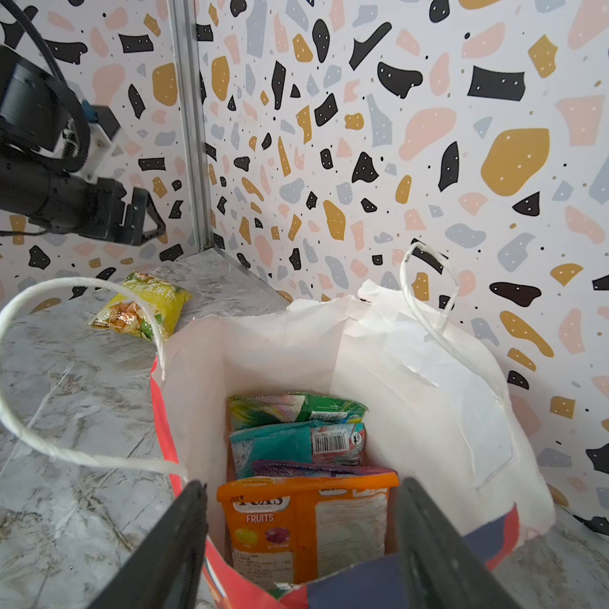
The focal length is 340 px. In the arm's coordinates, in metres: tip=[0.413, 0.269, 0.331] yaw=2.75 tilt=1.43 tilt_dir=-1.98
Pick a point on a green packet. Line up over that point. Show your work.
Green packet: at (298, 408)
Where the gripper would land: (290, 578)
Error right in the picture ≈ 0.010 m
Error up in the picture ≈ 0.169 m
Picture right, in the arm's axes = (cos(yaw), sin(yaw)) = (cos(2.75), sin(2.75)) = (-0.924, 0.382)
Picture up, in the arm's axes = (-sin(yaw), cos(yaw)) = (-0.382, -0.924)
Move = error right * picture right + error up * picture up = 0.010 * (-0.924, 0.382) + 0.169 * (-0.382, -0.924) = (-0.074, -0.152) m
Target = tip + move = (0.413, 0.269) + (-0.074, -0.152) = (0.339, 0.117) m
Length of the move = sqrt((-0.074)^2 + (-0.152)^2) = 0.169 m
Lined up before moving (within 0.02 m)? 0.169 >= 0.02, so no
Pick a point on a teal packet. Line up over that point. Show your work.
Teal packet: at (280, 442)
Where the gripper would land: (290, 578)
Error right in the picture ≈ -0.004 m
Error up in the picture ≈ 0.146 m
Picture right, in the arm's axes = (cos(yaw), sin(yaw)) = (cos(2.75), sin(2.75)) = (-0.924, 0.382)
Picture up, in the arm's axes = (-sin(yaw), cos(yaw)) = (-0.382, -0.924)
Move = error right * picture right + error up * picture up = -0.004 * (-0.924, 0.382) + 0.146 * (-0.382, -0.924) = (-0.052, -0.136) m
Target = tip + move = (0.413, 0.269) + (-0.052, -0.136) = (0.361, 0.133) m
Length of the move = sqrt((-0.052)^2 + (-0.136)^2) = 0.146 m
Lined up before moving (within 0.02 m)? 0.146 >= 0.02, so no
